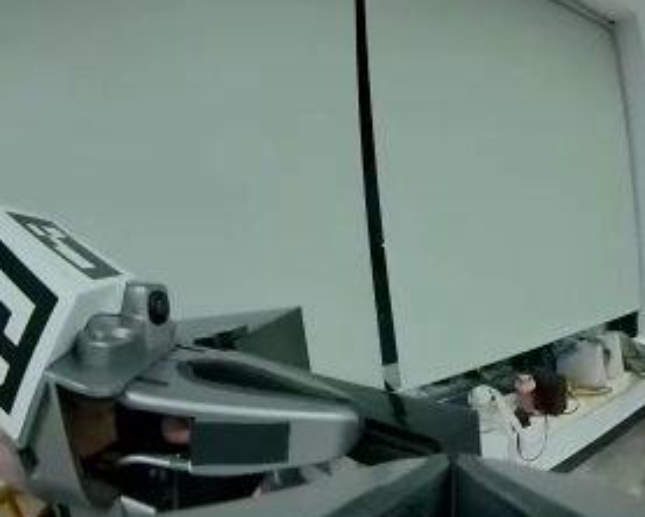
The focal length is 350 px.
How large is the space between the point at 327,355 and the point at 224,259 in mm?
467

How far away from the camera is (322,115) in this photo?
125.1cm

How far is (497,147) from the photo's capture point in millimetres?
1385

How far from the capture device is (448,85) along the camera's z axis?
1342mm

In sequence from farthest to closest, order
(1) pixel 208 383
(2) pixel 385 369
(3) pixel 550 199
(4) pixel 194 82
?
(3) pixel 550 199 → (2) pixel 385 369 → (4) pixel 194 82 → (1) pixel 208 383

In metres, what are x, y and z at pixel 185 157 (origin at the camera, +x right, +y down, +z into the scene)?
(-0.444, -0.316, 1.155)

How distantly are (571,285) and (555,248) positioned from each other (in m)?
0.238

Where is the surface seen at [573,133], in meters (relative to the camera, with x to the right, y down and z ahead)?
(1.286, -0.717, 1.503)

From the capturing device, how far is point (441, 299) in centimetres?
130.5

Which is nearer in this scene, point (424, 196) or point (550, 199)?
point (424, 196)

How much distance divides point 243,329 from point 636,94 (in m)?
2.548

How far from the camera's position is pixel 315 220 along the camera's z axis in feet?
4.068

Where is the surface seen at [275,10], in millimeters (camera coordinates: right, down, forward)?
(-224, -897, 1216)

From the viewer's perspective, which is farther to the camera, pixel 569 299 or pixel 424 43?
pixel 569 299

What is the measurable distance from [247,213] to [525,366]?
1553mm

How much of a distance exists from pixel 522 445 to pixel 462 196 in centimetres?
106.7

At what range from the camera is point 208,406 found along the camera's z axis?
0.466ft

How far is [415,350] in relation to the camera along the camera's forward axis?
1.279 meters

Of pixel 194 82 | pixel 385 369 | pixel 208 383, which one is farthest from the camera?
pixel 385 369

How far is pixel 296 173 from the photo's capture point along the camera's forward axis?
1230 millimetres

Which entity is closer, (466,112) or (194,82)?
(194,82)

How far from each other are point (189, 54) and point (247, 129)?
0.331m

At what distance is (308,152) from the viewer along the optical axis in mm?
1239
